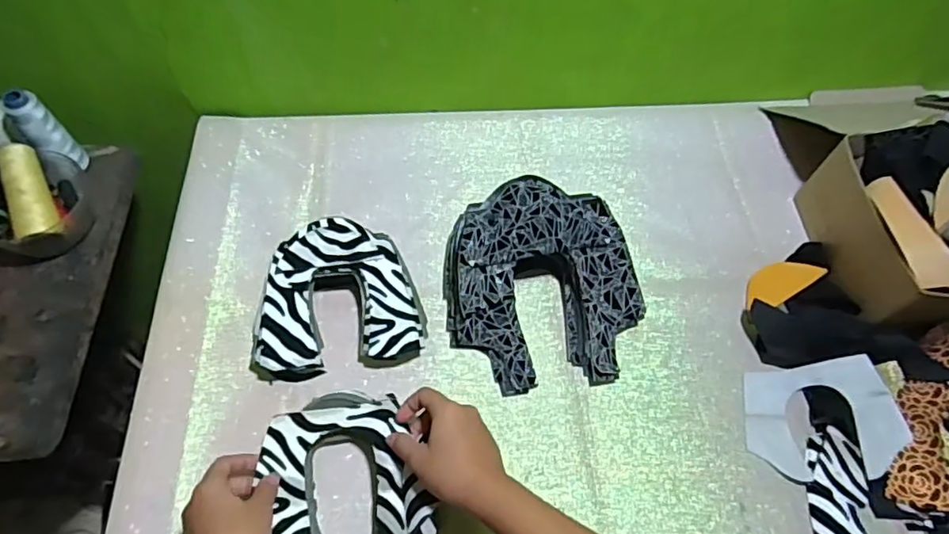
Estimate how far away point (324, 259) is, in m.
0.568
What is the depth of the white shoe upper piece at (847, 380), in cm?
57.6
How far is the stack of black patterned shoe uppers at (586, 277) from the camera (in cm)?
60.4
